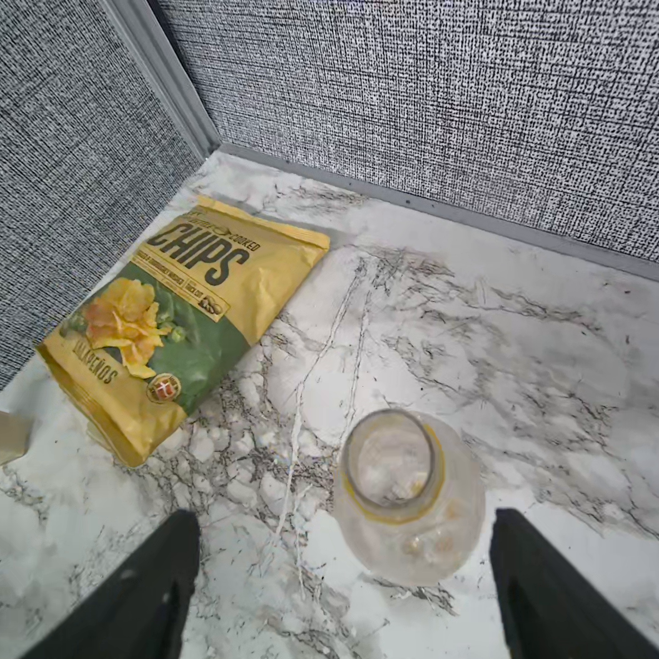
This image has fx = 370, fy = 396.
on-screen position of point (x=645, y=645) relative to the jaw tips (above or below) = Below.
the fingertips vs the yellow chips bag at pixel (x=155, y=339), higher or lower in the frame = Lower.
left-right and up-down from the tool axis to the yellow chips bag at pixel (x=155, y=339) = 0.19m to the left and 0.08m down.
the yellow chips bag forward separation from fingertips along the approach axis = 0.24m.
